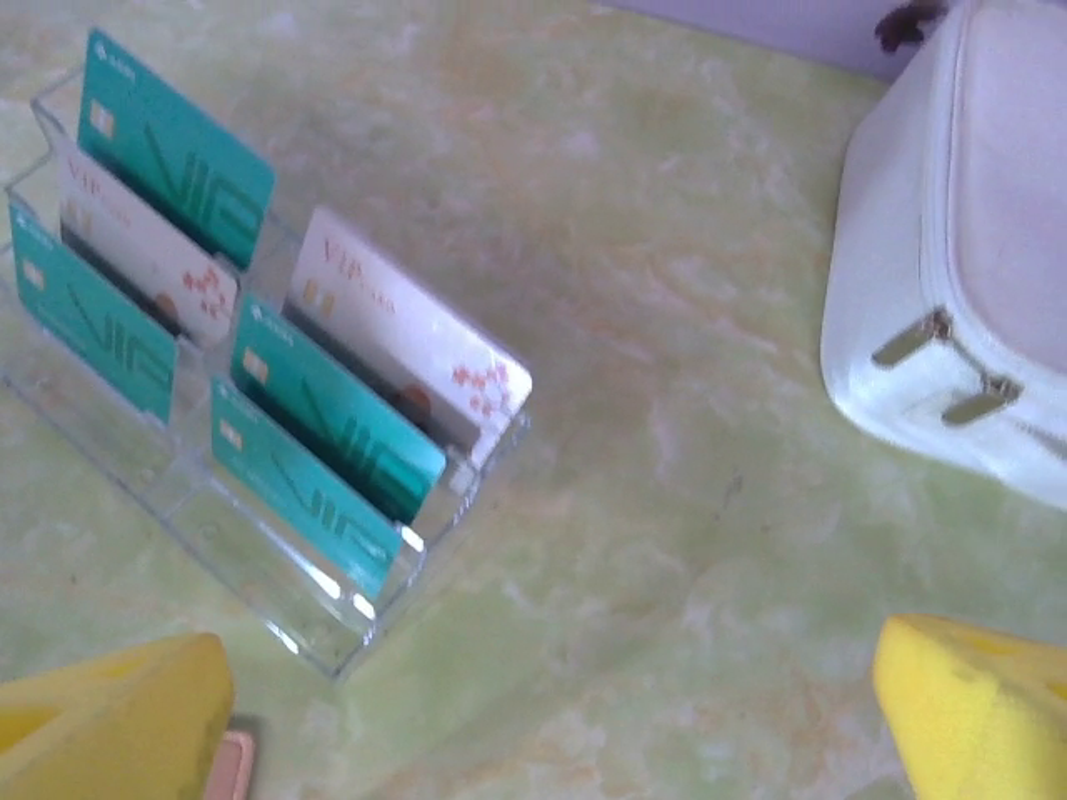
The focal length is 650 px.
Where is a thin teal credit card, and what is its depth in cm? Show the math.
Pixel: (324, 509)
Edge pixels: (212, 407), (389, 569)
Apparent span = sqrt((389 - 212)**2 + (569 - 407)**2) = 240 px
Physical span ~ 8.5 cm
Distance = focal length * physical span / apparent span = 650 * 8.5 / 240 = 23.0 cm
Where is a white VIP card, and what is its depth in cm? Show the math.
Pixel: (442, 370)
Edge pixels: (298, 255), (508, 425)
Apparent span = sqrt((508 - 298)**2 + (425 - 255)**2) = 270 px
Physical span ~ 8.7 cm
Distance = focal length * physical span / apparent span = 650 * 8.7 / 270 = 20.9 cm
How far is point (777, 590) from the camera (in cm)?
29.1
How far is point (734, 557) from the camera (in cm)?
29.4
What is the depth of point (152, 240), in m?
0.219
